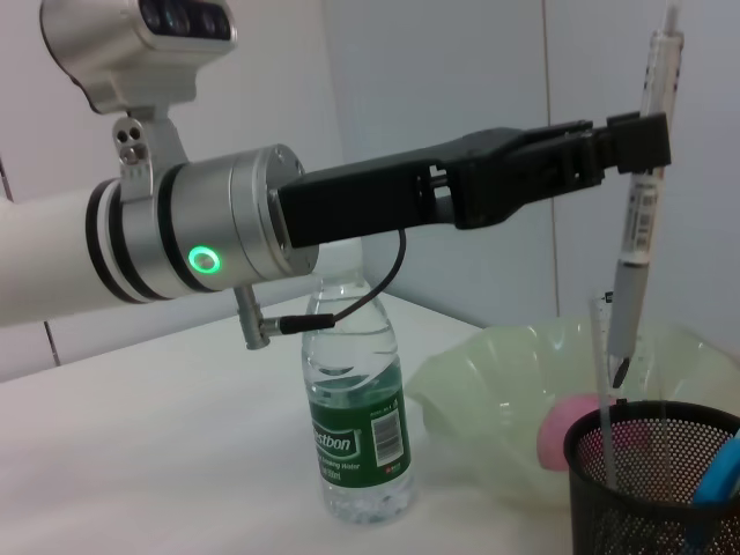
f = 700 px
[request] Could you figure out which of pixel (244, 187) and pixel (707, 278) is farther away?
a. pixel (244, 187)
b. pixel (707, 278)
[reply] b
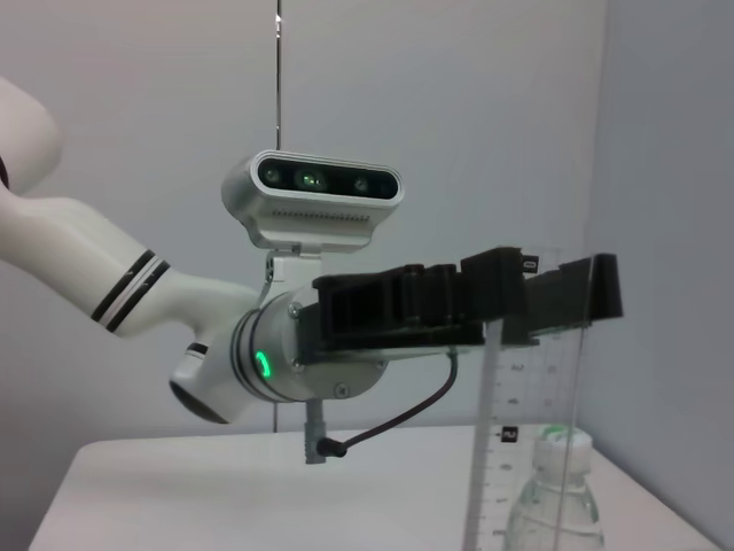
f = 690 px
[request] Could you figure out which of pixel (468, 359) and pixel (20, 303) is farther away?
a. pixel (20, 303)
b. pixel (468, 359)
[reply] b
